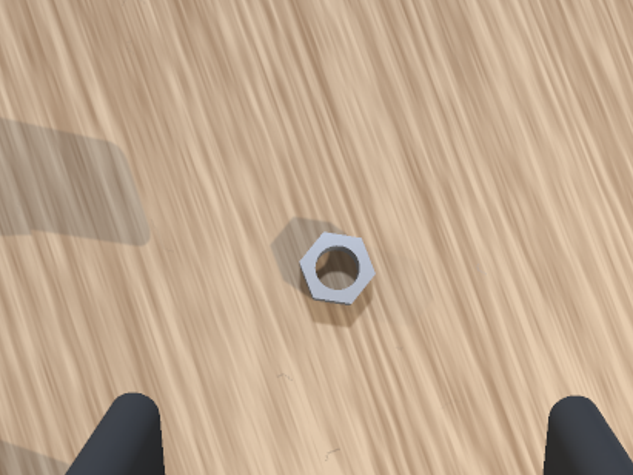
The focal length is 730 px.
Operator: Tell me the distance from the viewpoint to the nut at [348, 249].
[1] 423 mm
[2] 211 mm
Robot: [2]
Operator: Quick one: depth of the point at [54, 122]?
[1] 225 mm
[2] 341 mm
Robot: [1]
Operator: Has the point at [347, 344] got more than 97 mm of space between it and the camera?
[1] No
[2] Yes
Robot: [2]
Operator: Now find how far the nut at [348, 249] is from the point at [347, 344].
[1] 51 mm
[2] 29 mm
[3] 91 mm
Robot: [2]
